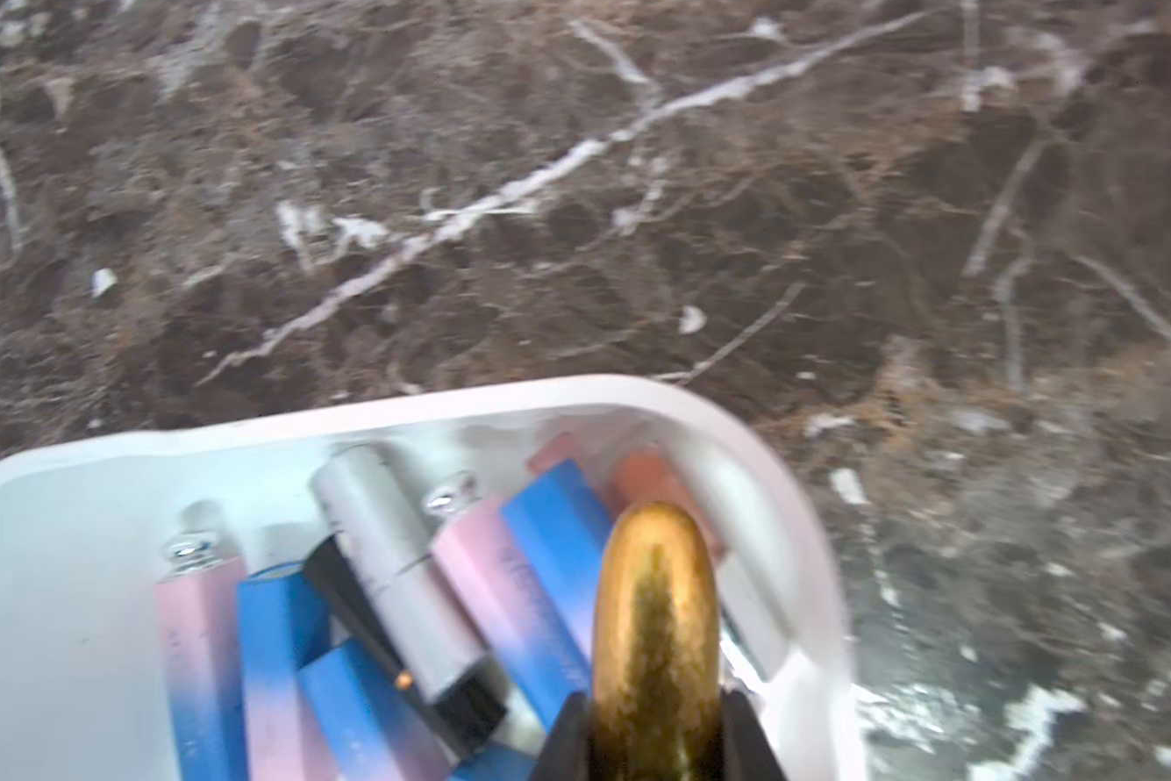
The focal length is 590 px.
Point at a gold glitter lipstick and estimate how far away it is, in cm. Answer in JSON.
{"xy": [654, 731], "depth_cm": 7.4}
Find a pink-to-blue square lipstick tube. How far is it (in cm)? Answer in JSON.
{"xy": [391, 757], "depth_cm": 18.2}
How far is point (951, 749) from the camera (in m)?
0.18
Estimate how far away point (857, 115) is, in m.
0.18
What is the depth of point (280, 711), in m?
0.19
